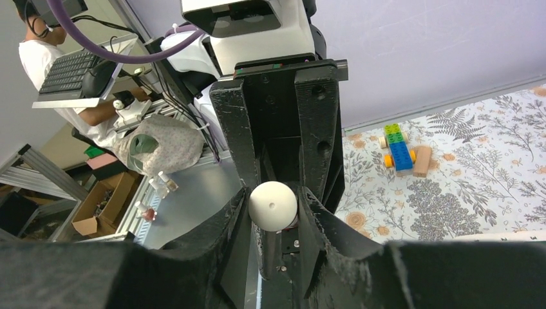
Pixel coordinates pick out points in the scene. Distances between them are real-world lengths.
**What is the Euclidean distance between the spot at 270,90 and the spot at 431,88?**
0.722 m

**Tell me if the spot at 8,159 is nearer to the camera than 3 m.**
yes

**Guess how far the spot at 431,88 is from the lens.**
0.737 m

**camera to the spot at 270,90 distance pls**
0.167 m

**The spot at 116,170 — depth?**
2.126 m

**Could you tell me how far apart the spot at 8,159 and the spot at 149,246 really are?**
1.783 m

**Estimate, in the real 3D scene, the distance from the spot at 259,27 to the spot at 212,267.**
0.131 m

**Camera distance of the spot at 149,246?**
0.700 m

